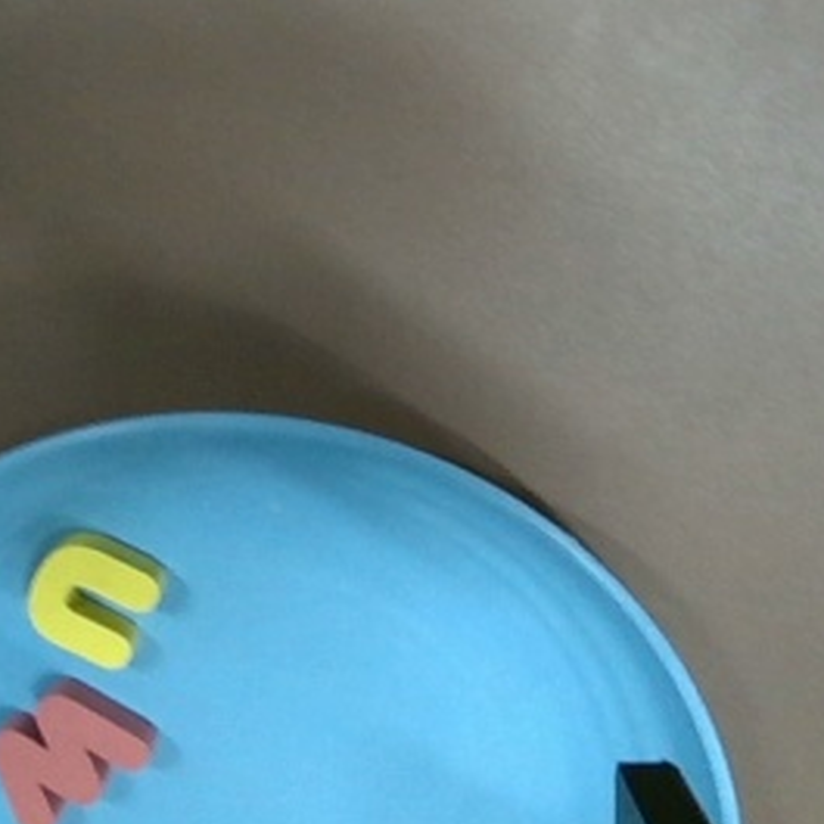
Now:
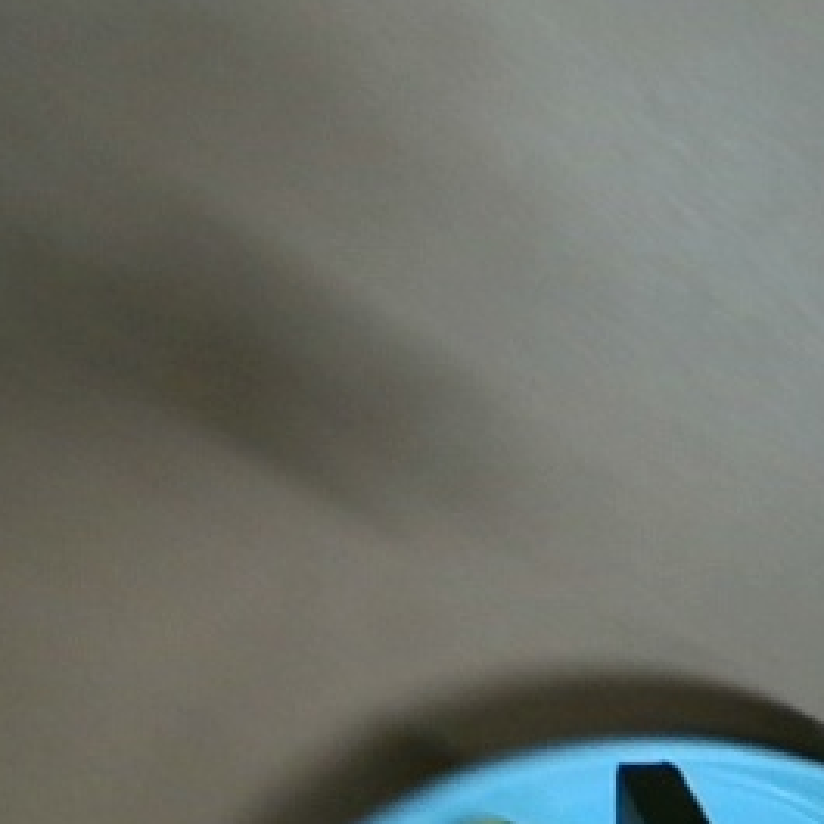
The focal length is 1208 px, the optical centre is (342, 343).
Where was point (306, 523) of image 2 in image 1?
out of view
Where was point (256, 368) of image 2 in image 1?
out of view
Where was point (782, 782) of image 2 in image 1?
[384, 481]
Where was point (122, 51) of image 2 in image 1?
out of view
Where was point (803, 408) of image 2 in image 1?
[403, 58]
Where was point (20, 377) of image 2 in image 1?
out of view
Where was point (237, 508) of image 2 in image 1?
out of view
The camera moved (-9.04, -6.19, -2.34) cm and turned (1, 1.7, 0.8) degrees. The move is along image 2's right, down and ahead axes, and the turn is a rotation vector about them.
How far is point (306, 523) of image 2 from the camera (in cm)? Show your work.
Same point in image 1: out of view, so can't triangulate
Depth by eye ≈ 25.4 cm
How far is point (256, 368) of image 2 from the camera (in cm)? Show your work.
Same point in image 1: out of view, so can't triangulate
Depth by eye ≈ 24.7 cm
